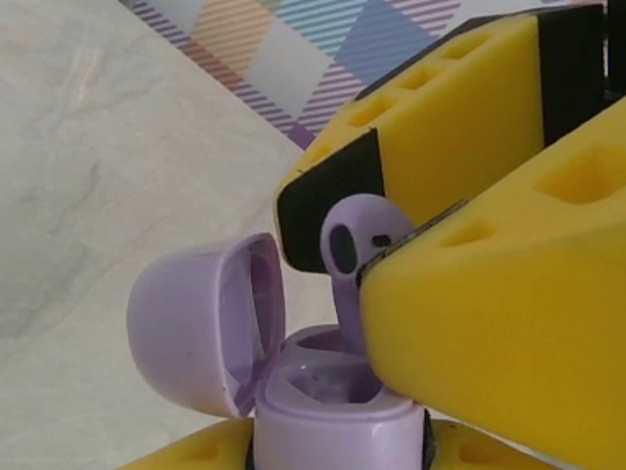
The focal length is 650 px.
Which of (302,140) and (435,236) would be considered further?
(302,140)

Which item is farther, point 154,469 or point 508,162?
point 508,162

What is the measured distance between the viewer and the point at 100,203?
1.559 feet

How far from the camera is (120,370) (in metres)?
0.38

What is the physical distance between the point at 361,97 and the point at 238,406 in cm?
7.3

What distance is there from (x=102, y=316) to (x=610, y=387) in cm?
37.6

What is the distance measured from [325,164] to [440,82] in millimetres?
27

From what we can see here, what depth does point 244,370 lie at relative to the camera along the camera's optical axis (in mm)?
83

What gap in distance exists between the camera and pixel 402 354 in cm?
7.3

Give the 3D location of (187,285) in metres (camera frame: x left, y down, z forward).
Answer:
(0.015, 0.006, 0.078)

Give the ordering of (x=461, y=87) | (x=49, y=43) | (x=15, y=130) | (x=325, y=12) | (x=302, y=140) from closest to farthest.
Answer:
(x=461, y=87), (x=15, y=130), (x=49, y=43), (x=325, y=12), (x=302, y=140)

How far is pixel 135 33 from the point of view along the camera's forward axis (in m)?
0.70

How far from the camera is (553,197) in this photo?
6.7 cm

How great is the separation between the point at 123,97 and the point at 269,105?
0.23 metres

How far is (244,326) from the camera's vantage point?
0.284 feet

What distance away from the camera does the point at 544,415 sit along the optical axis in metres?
0.07

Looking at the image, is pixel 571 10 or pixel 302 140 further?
pixel 302 140

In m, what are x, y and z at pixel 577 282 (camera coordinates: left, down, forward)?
(-0.025, 0.004, 0.060)

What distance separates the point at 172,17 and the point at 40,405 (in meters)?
0.59

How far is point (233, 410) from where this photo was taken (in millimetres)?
80

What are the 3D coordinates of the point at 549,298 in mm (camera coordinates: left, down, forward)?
(-23, 6, 62)

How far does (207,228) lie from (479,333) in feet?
1.51

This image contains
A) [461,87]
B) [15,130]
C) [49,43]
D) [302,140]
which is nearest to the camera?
[461,87]
